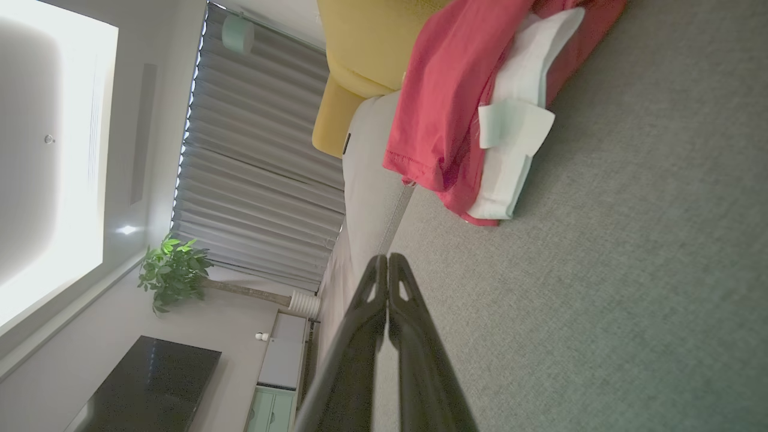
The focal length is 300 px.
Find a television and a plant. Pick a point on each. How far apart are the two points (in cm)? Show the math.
Television: at (145, 399), depth ~ 214.3 cm
Plant: at (174, 273), depth ~ 305.6 cm
Difference in the image plane ~ 93.6 cm
Depth difference = 305.6 - 214.3 = 91.3 cm
Total distance = sqrt(difference in the image plane**2 + depth difference**2) = sqrt(93.6**2 + 91.3**2) = 130.8 cm
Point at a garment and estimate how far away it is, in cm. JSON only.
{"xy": [516, 123], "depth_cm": 17.5}
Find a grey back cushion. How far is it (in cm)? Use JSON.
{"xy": [377, 195], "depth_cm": 72.9}
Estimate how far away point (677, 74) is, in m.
0.125
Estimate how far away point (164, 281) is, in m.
3.025
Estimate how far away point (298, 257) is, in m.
4.161
